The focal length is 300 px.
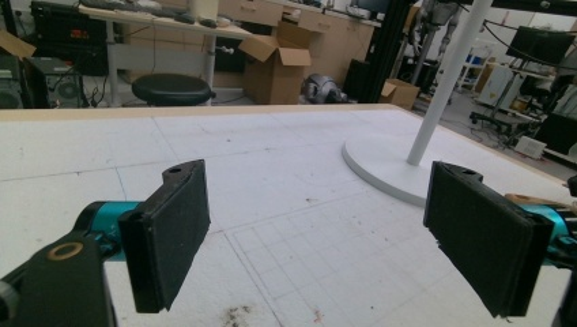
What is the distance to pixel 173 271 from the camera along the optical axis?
71mm

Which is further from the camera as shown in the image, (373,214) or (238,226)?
(373,214)

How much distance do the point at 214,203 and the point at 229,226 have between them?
1.44 inches

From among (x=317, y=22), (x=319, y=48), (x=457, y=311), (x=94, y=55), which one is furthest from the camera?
(x=319, y=48)

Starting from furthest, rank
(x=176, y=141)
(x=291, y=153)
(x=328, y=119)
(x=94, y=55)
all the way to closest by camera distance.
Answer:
(x=94, y=55), (x=328, y=119), (x=291, y=153), (x=176, y=141)

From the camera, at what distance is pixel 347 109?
26.37 inches

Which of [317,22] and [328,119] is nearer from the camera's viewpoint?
[328,119]

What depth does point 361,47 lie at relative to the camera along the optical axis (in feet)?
11.170

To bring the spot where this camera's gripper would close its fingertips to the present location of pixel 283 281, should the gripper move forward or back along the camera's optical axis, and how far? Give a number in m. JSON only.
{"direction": "forward", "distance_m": 0.112}

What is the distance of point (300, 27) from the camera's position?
2486 mm

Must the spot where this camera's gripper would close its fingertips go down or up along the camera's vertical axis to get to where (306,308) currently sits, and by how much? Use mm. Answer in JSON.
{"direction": "down", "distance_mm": 96}

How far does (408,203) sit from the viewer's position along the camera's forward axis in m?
0.360

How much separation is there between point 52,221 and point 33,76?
1.640m

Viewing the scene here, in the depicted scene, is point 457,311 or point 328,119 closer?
point 457,311

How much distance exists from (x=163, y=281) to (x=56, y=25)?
9.295ft

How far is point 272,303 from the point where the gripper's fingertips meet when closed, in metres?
0.133

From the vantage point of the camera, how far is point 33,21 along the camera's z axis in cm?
213.8

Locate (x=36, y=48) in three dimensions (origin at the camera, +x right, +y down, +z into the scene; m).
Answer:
(-1.795, -0.817, 2.085)

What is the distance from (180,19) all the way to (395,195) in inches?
60.19

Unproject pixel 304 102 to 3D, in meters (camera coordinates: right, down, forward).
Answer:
(0.142, -0.553, 2.707)

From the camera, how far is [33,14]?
2.074 metres

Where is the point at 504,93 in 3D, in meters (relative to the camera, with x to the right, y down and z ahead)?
(2.551, -0.828, 3.466)

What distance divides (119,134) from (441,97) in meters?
0.417

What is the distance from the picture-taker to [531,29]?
9.851ft

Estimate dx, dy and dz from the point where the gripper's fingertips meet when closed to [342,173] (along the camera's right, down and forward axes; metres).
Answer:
(0.062, 0.006, 0.283)

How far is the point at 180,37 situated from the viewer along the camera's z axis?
2064 mm
